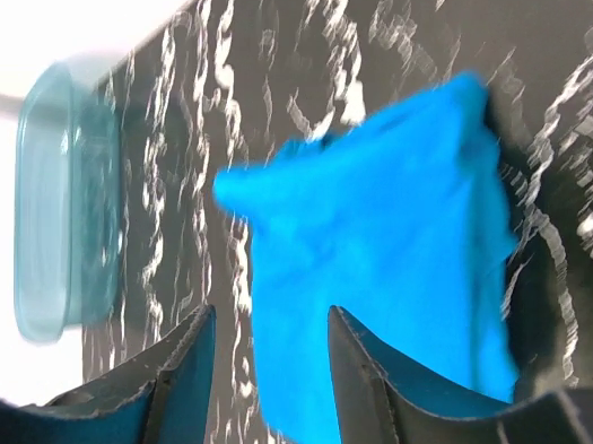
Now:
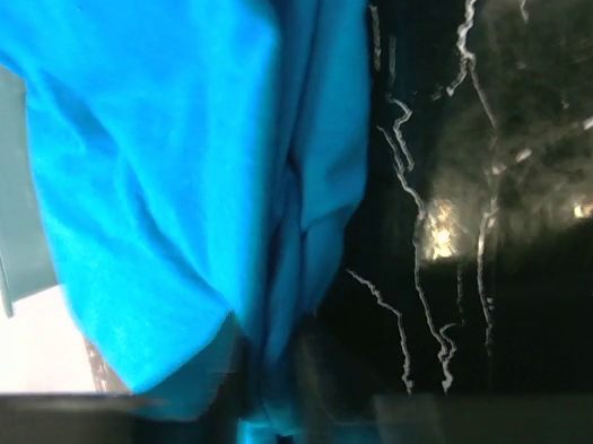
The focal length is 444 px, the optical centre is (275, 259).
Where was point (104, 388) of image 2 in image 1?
hidden
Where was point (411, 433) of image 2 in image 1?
on the gripper
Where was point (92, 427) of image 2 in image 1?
on the gripper
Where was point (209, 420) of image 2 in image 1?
on the gripper
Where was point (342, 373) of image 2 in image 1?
on the gripper
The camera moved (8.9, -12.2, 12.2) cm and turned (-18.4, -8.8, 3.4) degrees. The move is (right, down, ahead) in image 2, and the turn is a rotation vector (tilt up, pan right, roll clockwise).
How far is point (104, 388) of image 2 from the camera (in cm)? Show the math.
In image 1: hidden, so can't triangulate
Depth ≈ 57.8 cm
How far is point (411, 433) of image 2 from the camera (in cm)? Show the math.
In image 1: it moves with the camera, so can't triangulate
Depth ≈ 3.9 cm
